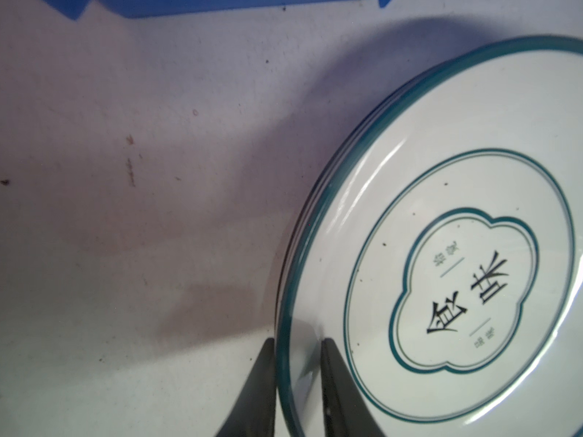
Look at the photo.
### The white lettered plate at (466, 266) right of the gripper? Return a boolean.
True

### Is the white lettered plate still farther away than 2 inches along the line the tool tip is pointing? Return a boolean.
False

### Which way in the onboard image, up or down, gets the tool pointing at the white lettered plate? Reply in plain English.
Up, toward the white lettered plate.

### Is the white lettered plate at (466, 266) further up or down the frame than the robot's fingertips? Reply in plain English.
In the frame, the white lettered plate at (466, 266) appears further up.

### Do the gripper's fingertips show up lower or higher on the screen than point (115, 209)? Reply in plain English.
In the 2D image, the gripper's fingertips appear lower than point (115, 209).

